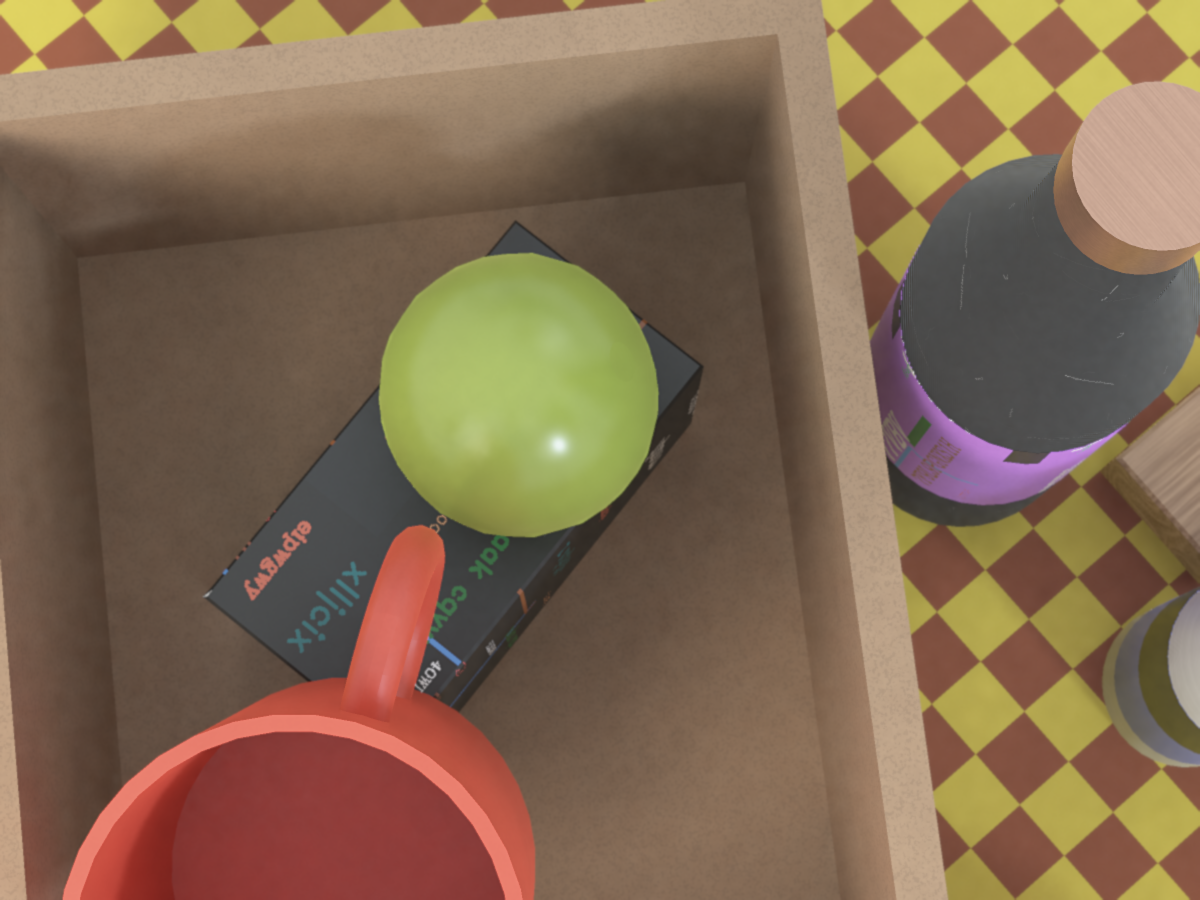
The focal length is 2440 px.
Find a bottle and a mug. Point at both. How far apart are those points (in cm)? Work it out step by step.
Bottle: pixel (1043, 311), depth ≈ 47.0 cm
Mug: pixel (327, 786), depth ≈ 54.9 cm
Gap across the image ≈ 17.9 cm
Depth gap = 54.9 − 47.0 = 7.9 cm
Distance = √(gap across the image² + depth gap²) = √(17.9² + 7.9²) = 19.6 cm
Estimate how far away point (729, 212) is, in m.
0.652
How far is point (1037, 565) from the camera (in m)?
0.639
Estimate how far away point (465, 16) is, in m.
0.664
